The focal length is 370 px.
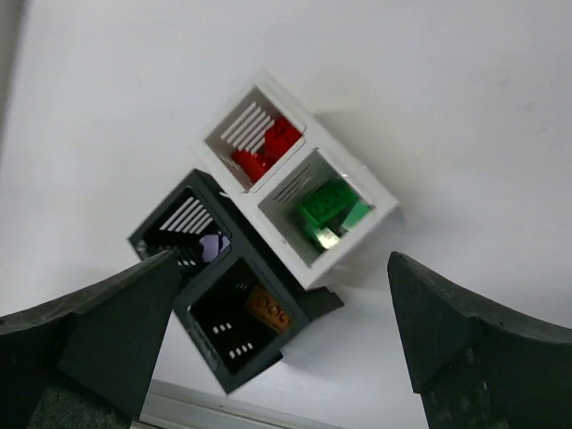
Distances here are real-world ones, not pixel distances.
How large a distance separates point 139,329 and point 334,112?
39.1 cm

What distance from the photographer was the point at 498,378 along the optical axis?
6.5 cm

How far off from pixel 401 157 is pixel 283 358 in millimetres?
277

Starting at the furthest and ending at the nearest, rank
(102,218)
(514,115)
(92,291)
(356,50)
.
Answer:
(102,218) > (356,50) > (514,115) > (92,291)

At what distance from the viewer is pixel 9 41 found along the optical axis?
0.73 m

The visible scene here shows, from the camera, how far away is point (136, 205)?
0.55 m

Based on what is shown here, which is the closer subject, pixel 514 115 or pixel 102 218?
pixel 514 115

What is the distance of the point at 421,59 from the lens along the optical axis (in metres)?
0.42

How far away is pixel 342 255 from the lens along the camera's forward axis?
0.30m

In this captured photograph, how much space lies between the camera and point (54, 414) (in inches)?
3.09

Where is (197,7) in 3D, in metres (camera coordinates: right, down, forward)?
(-0.133, -0.312, 0.553)

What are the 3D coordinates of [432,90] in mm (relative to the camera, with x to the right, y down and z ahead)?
(169, -144, 417)

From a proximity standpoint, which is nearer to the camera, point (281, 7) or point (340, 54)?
point (340, 54)

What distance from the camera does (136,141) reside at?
562 mm

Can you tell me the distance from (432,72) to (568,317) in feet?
0.97

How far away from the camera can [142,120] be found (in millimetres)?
563

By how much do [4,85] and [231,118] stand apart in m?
0.63

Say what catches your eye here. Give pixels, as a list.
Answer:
- containers (358, 163)
